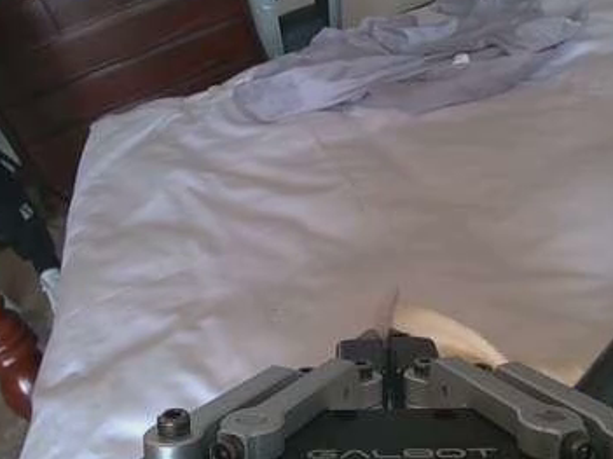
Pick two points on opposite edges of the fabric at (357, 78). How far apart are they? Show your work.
Physical span: about 54.7 cm
Opposite edges: (249, 113), (552, 17)
Span in the image = sqrt((552 - 249)^2 + (113 - 17)^2) = 318 px
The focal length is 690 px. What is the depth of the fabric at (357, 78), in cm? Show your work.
Depth = focal length * physical span / span in the image = 690 * 54.7 / 318 = 118.7 cm
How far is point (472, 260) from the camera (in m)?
0.685
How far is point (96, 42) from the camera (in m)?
2.823
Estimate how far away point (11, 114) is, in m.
2.819
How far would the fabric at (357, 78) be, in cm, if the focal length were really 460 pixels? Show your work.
Depth = focal length * physical span / span in the image = 460 * 54.7 / 318 = 79.1 cm
